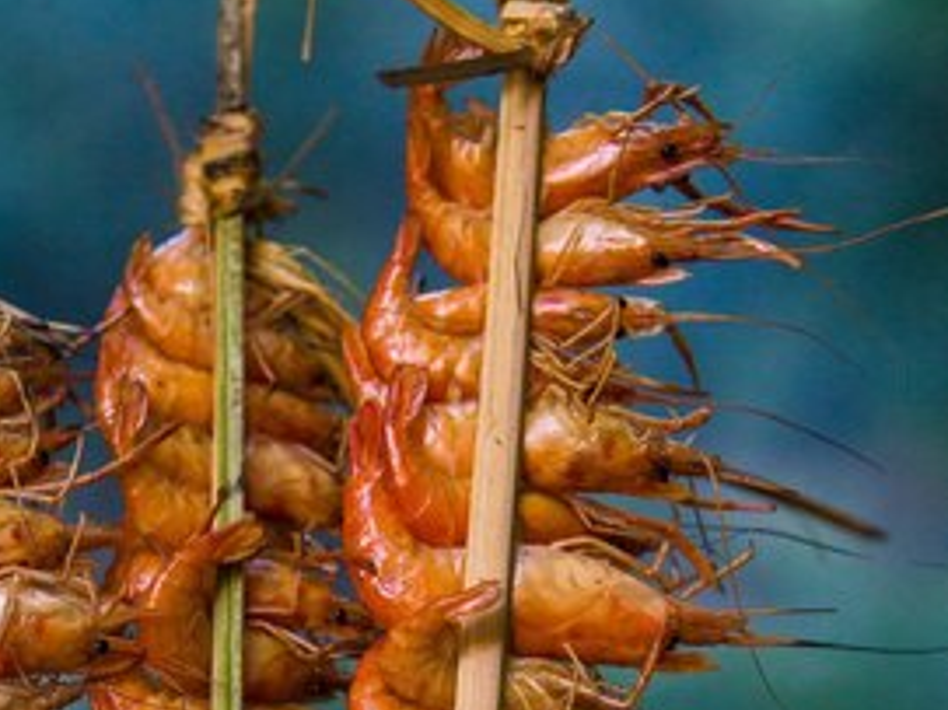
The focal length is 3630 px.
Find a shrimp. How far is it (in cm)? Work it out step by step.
Position in the image: (540, 585)
Edges: (348, 522), (774, 641)
Apparent size = √((774 − 348)² + (641 − 522)²) = 442 px
True size ≈ 7.5 cm
Depth = focal length × true size / apparent size = 3630 × 7.5 / 442 = 61.6 cm
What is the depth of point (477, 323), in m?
0.619
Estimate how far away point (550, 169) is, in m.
0.620
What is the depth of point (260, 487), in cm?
64.7
